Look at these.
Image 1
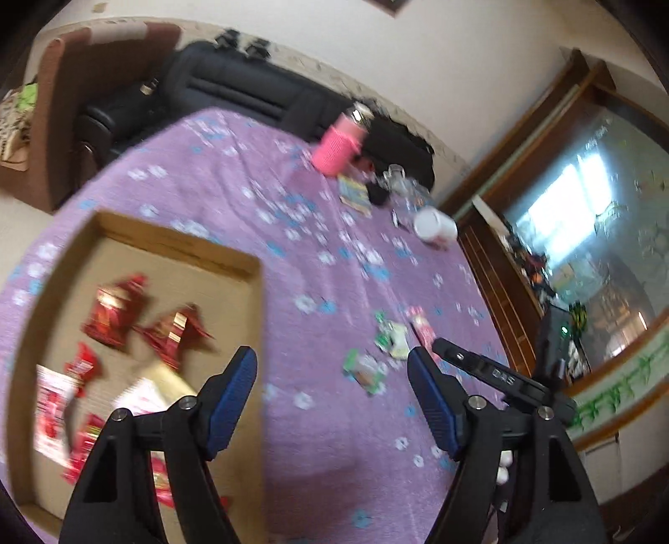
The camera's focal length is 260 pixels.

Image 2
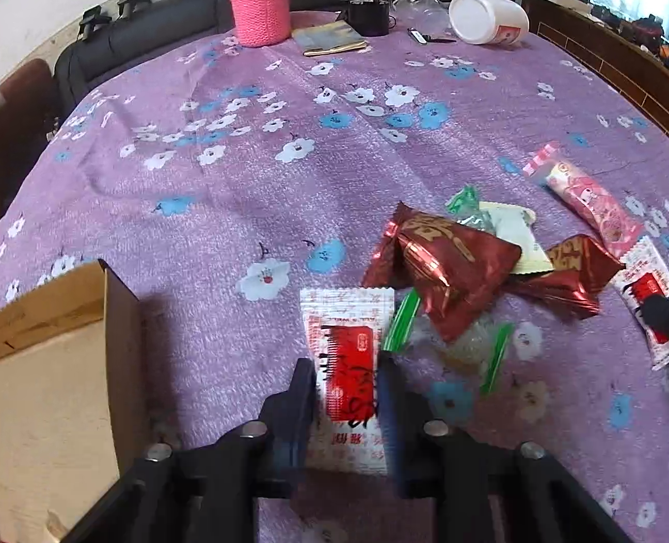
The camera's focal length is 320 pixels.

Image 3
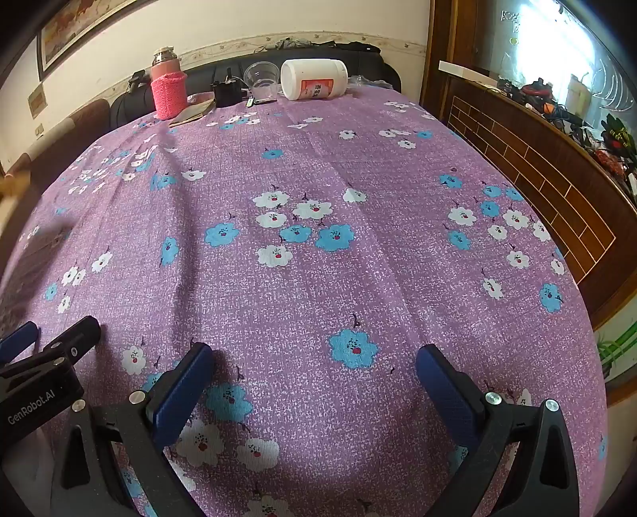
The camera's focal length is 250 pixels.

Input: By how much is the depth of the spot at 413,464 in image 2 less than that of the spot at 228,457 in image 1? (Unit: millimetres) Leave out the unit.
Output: 97
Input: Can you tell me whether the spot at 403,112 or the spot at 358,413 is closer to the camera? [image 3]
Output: spot at 358,413
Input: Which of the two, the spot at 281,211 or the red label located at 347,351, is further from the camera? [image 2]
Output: spot at 281,211
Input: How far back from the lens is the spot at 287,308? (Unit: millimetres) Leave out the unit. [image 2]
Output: 144
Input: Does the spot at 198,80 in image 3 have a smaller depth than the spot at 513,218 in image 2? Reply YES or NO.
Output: NO
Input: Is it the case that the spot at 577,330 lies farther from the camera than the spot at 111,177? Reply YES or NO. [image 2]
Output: NO
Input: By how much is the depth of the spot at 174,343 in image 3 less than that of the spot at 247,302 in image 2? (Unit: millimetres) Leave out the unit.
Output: 33
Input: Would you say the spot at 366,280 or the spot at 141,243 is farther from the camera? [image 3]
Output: spot at 141,243
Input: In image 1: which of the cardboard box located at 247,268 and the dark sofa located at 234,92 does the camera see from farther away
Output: dark sofa
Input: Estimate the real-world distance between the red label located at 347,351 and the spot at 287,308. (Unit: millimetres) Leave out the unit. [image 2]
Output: 41
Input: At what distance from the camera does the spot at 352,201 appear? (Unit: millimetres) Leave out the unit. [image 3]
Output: 179
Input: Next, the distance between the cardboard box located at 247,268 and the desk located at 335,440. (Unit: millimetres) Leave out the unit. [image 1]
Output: 203
